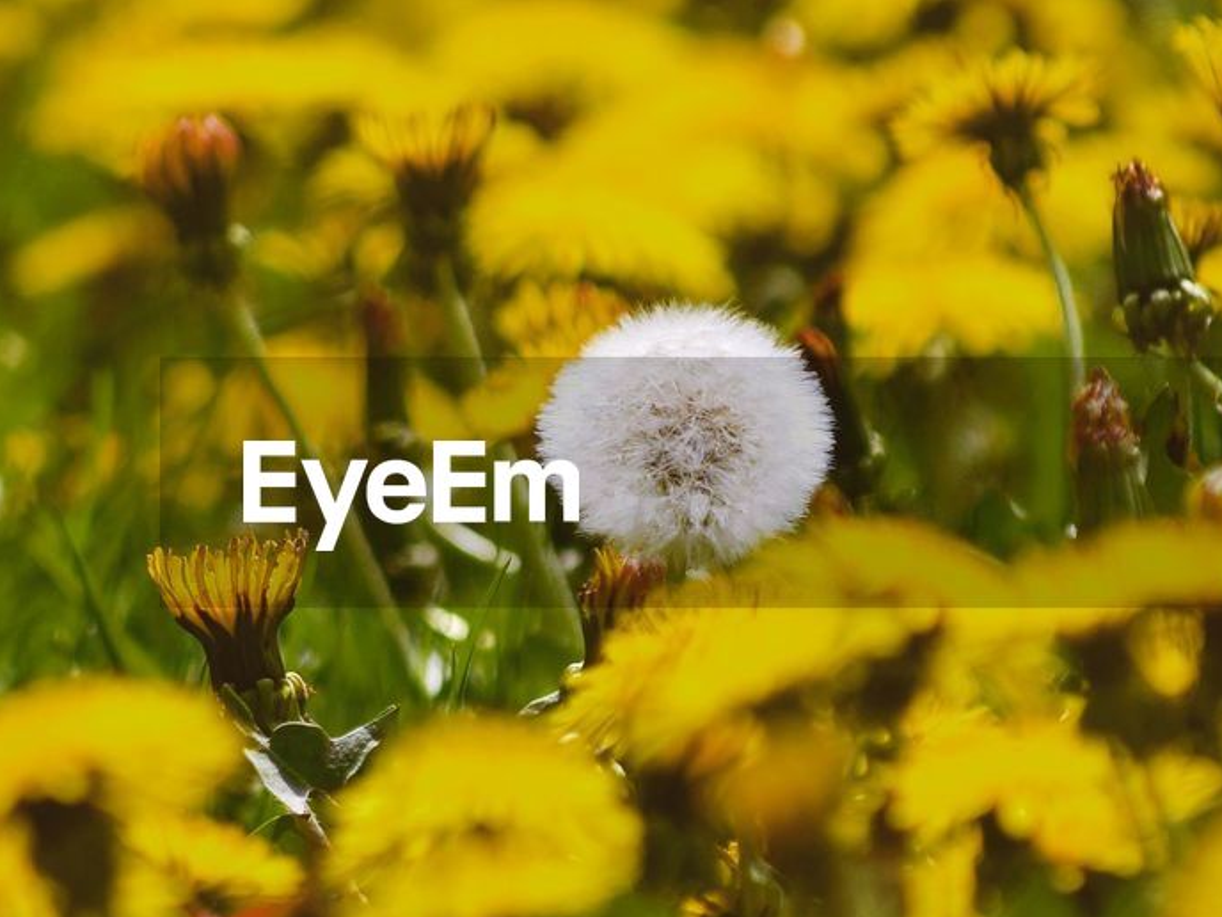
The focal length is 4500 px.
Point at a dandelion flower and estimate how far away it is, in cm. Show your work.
Pixel: (478, 832)
Edge pixels: (329, 861), (631, 807)
Span in pixels = √((631 − 329)² + (861 − 807)²) = 307 px
Physical span ≈ 3.8 cm
Depth = focal length × physical span ÷ span in pixels = 4500 × 3.8 ÷ 307 = 55.7 cm
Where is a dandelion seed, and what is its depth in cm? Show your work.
Pixel: (690, 434)
Edge pixels: (547, 406), (828, 462)
Span in pixels = √((828 − 547)² + (462 − 406)²) = 287 px
Physical span ≈ 4.0 cm
Depth = focal length × physical span ÷ span in pixels = 4500 × 4.0 ÷ 287 = 62.7 cm
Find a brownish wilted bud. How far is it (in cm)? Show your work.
Pixel: (1155, 269)
Edge pixels: (1126, 162), (1176, 352)
Span in pixels = √((1176 − 1126)² + (352 − 162)²) = 196 px
Physical span ≈ 2.8 cm
Depth = focal length × physical span ÷ span in pixels = 4500 × 2.8 ÷ 196 = 64.3 cm
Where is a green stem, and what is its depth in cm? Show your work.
Pixel: (352, 523)
Edge pixels: (233, 292), (425, 692)
Span in pixels = √((425 − 233)² + (692 − 292)²) = 444 px
Physical span ≈ 6.8 cm
Depth = focal length × physical span ÷ span in pixels = 4500 × 6.8 ÷ 444 = 68.9 cm
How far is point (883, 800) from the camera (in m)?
0.568
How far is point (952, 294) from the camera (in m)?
0.695
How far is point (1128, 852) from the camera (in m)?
0.565
